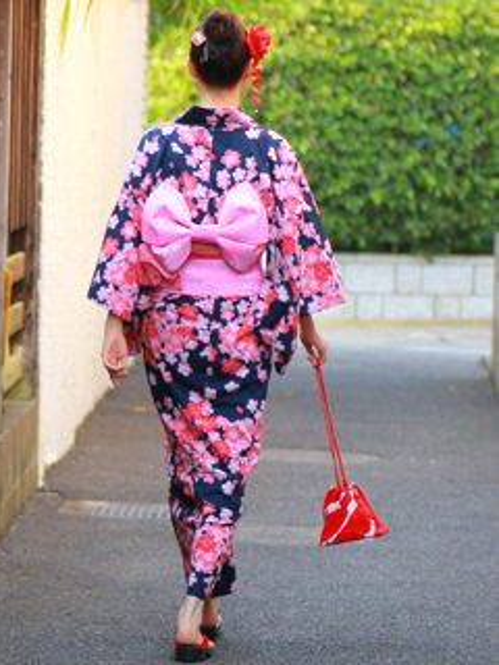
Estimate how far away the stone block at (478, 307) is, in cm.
3139.1
